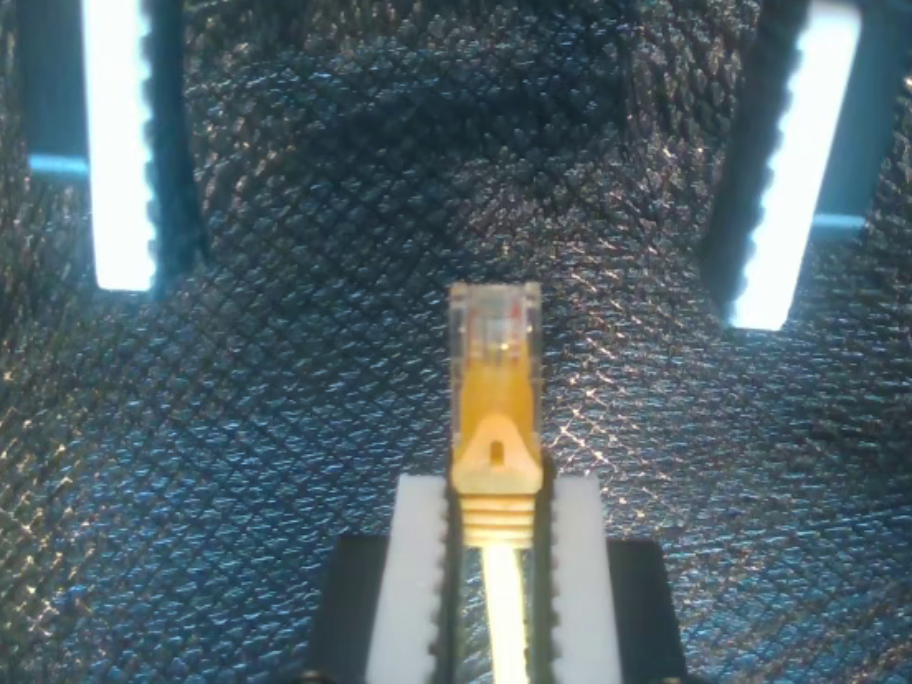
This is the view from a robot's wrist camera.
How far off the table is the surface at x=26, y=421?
0.0 cm.

